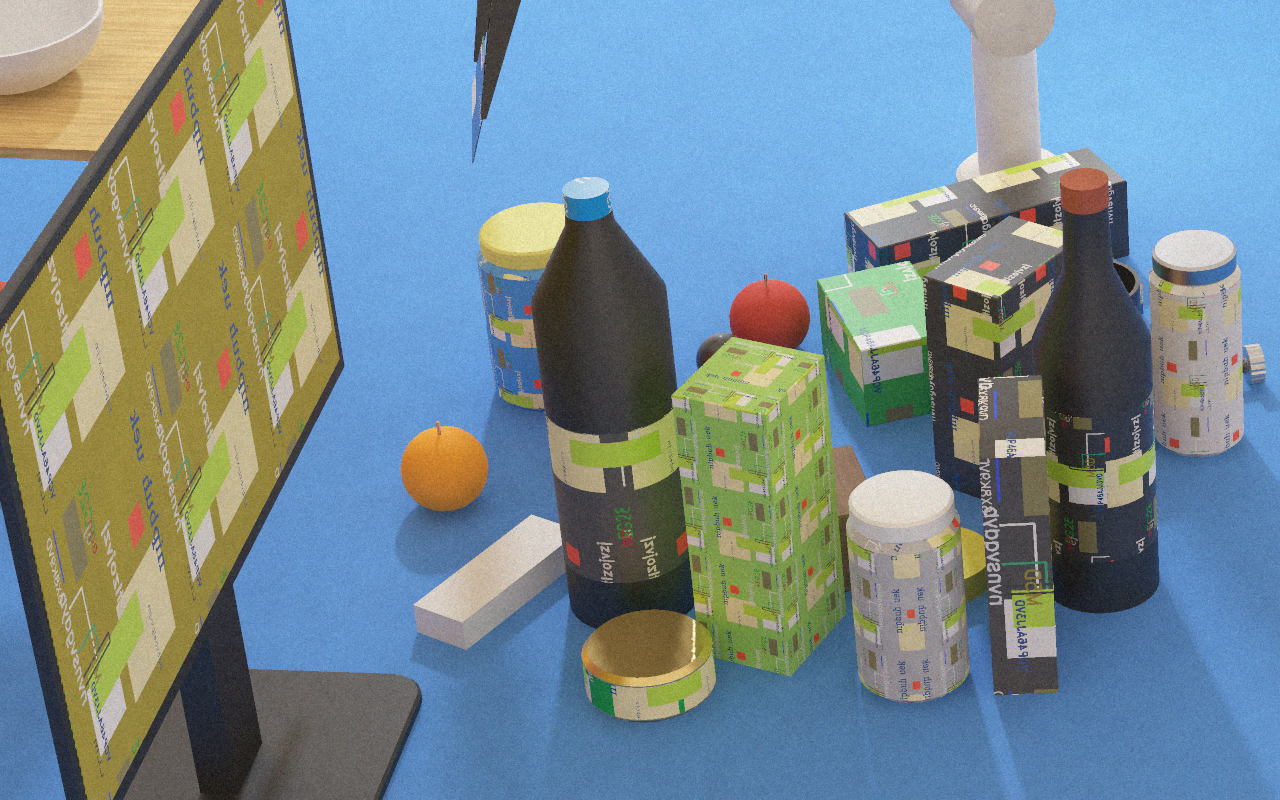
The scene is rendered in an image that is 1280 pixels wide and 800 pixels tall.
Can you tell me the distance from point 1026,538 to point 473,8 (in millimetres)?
1203

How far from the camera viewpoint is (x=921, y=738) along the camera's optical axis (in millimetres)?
2351

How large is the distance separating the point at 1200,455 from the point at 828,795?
0.445 meters

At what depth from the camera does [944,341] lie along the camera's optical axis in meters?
2.535

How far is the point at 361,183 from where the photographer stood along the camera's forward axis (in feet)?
10.144

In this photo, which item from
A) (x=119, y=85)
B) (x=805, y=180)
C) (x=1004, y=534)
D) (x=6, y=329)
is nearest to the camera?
(x=6, y=329)

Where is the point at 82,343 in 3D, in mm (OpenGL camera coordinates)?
(-306, 31, -2052)

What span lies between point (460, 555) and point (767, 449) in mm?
334

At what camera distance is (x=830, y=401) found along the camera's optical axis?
2716mm

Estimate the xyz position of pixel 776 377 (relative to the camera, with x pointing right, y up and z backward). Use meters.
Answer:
(0.086, 0.014, -2.358)

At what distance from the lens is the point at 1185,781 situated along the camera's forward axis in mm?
2286

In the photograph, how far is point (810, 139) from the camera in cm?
307.9

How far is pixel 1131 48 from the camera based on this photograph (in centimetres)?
316.6

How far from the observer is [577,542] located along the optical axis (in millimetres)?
2464

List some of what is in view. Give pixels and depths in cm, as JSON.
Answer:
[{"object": "bottle", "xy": [1097, 416], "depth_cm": 237.3}]

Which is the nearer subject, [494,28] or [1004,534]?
[1004,534]

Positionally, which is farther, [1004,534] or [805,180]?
[805,180]

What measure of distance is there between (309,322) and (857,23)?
0.948 metres
